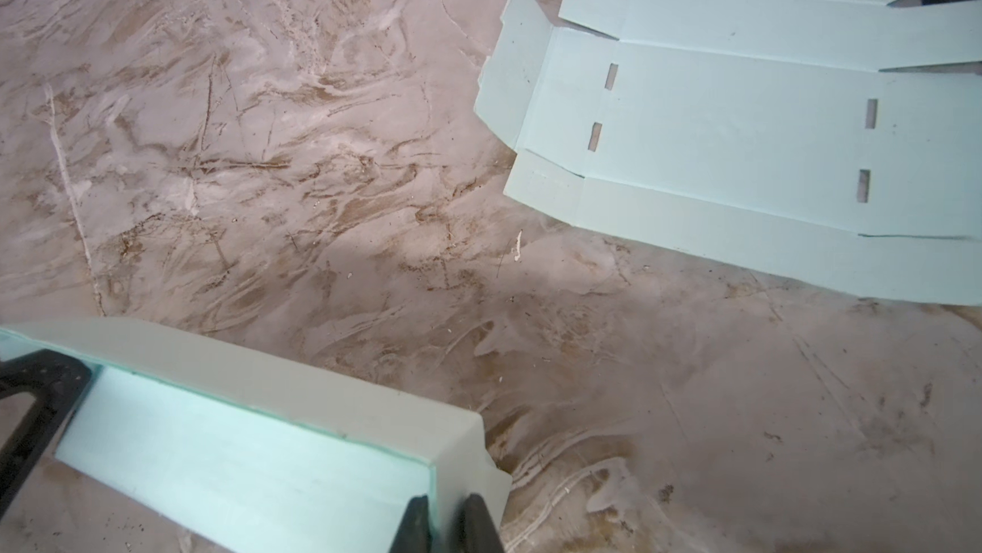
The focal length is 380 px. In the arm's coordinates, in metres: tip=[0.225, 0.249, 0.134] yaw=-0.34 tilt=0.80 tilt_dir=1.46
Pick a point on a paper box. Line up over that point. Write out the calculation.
Paper box: pixel (262, 445)
Spot straight below the gripper: (440, 516)
Gap right in the image: about -0.055 m
Gap up in the image: about 0.015 m
Image right, in the arm's axes = (cos(yaw), sin(yaw)) = (cos(-0.34), sin(-0.34)) = (0.943, -0.333)
Image up, in the arm's axes = (-sin(yaw), cos(yaw)) = (0.333, 0.943)
Move = gap right * image right + gap up * image up = -0.055 * (0.943, -0.333) + 0.015 * (0.333, 0.943) = (-0.047, 0.032) m
Target = tip + move = (0.225, 0.249) + (-0.047, 0.032) = (0.178, 0.281) m
Distance to move = sqrt((-0.047)^2 + 0.032^2) = 0.057 m
Lined up before the move (within 0.02 m)? 0.057 >= 0.02, so no
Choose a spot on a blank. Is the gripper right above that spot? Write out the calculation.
Blank: pixel (735, 138)
Spot straight below the gripper: (440, 516)
Gap right in the image: about 0.153 m
Gap up in the image: about 0.172 m
Image right, in the arm's axes = (cos(yaw), sin(yaw)) = (cos(-0.34), sin(-0.34)) = (0.943, -0.333)
Image up, in the arm's axes = (-sin(yaw), cos(yaw)) = (0.333, 0.943)
Move = gap right * image right + gap up * image up = 0.153 * (0.943, -0.333) + 0.172 * (0.333, 0.943) = (0.202, 0.111) m
Target = tip + move = (0.225, 0.249) + (0.202, 0.111) = (0.427, 0.360) m
Distance to move = sqrt(0.202^2 + 0.111^2) = 0.230 m
Lined up (within 0.02 m)? 0.230 >= 0.02, so no
